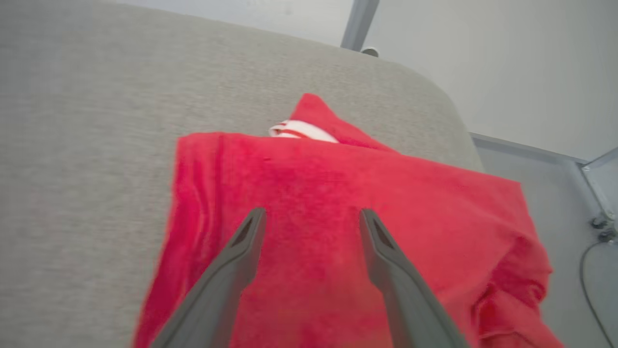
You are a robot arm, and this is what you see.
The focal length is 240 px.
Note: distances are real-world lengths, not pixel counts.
[request] Tell me how far it is between the spot at [68, 304] and the spot at [99, 79].
[reply] Roughly 16.4 centimetres
[request] In terms of depth, which comes first from the camera: the spot at [151, 133] or the spot at [45, 205]?
[reply] The spot at [45, 205]
[request] Camera-wise, the spot at [68, 304] or the spot at [99, 79], which is closer?
[reply] The spot at [68, 304]
[request] What depth would a depth sensor at the camera report for the spot at [55, 276]?
[reply] Roughly 11.7 centimetres
